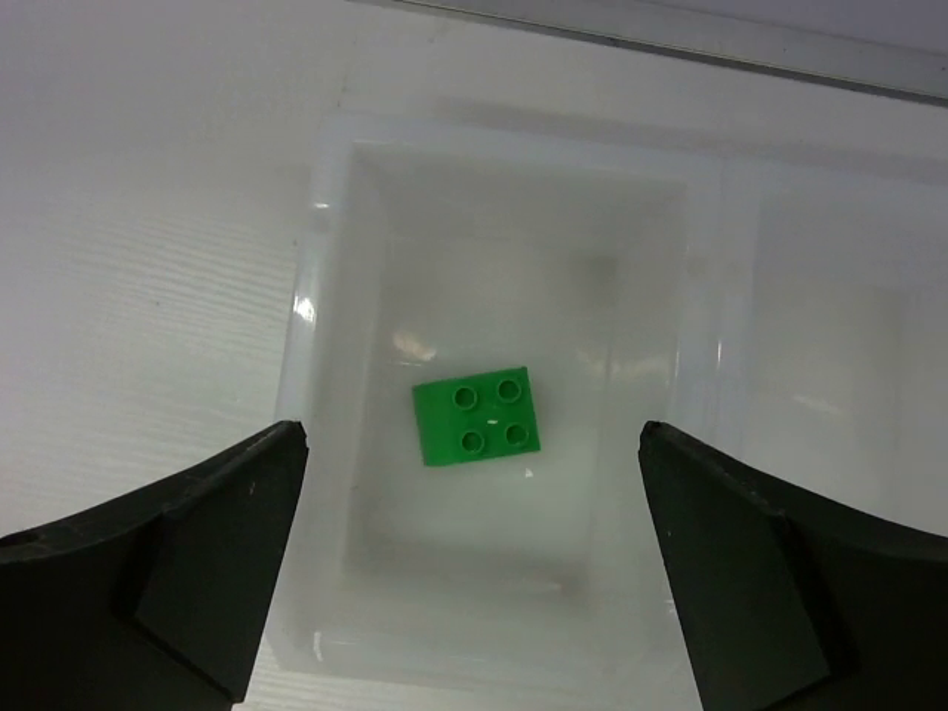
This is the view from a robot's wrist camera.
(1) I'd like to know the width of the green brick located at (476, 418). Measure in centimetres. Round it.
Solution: 3 centimetres
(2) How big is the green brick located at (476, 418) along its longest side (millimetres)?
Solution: 45 millimetres end to end.
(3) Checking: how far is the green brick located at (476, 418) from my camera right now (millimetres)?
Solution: Its depth is about 217 millimetres.
